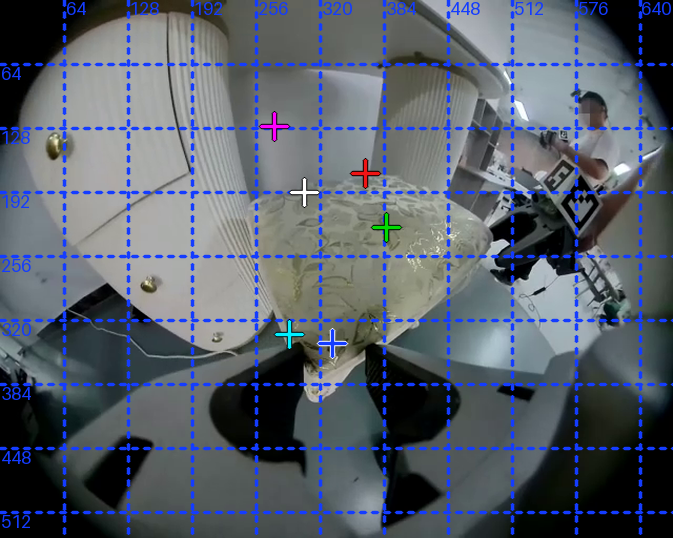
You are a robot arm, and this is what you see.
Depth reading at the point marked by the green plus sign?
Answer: 0.134 meters
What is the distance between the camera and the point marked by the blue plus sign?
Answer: 0.091 meters
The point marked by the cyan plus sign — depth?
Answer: 0.096 meters
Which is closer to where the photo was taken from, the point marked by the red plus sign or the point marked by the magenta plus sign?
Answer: The point marked by the magenta plus sign
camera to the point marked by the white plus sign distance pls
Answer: 0.168 meters
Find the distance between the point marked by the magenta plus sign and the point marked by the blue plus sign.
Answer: 0.500 meters
